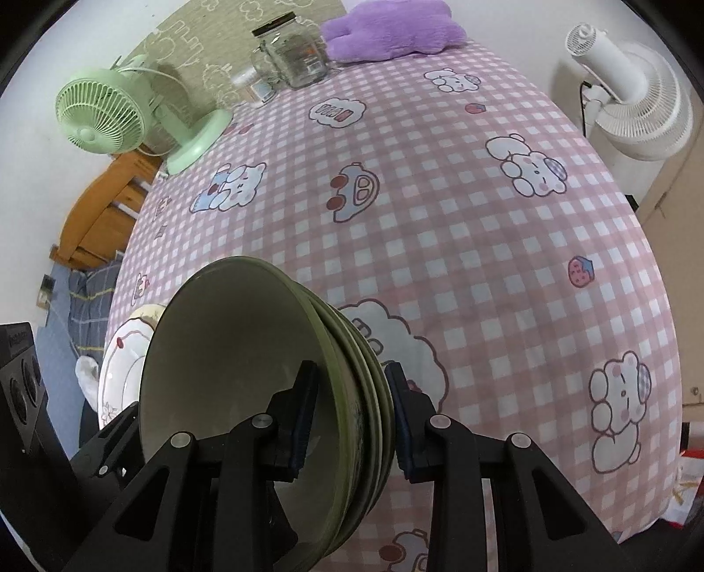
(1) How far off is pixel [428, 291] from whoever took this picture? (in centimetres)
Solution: In this image, the depth of pixel [428, 291] is roughly 17.1 centimetres.
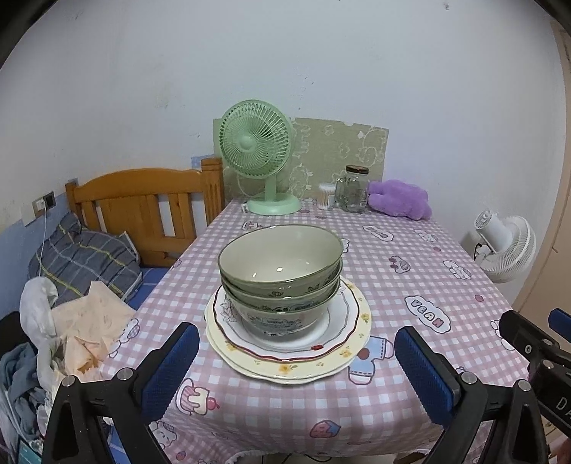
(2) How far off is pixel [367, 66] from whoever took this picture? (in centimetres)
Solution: In this image, the depth of pixel [367, 66] is roughly 60.1 centimetres.
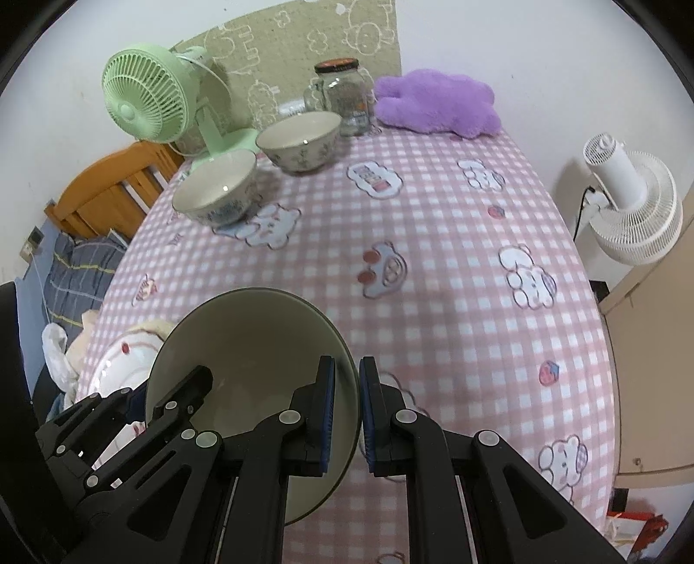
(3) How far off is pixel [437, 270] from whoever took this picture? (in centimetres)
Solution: In this image, the depth of pixel [437, 270] is roughly 25.3 centimetres.
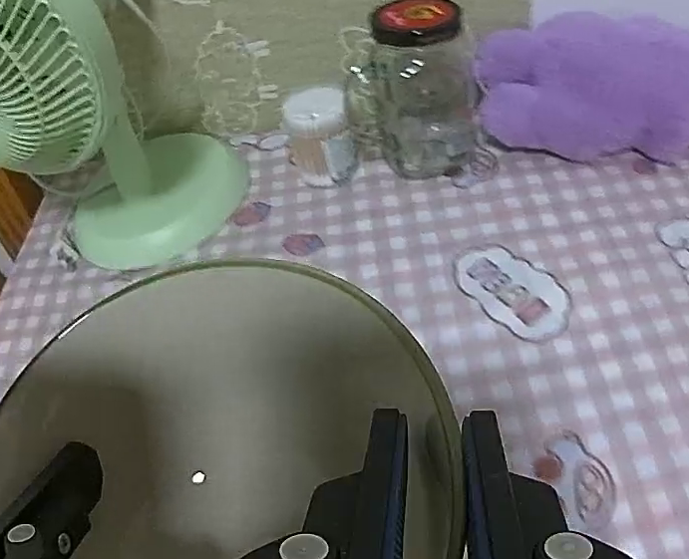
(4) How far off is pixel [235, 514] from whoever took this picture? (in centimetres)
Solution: In this image, the depth of pixel [235, 514] is roughly 15.0 centimetres.
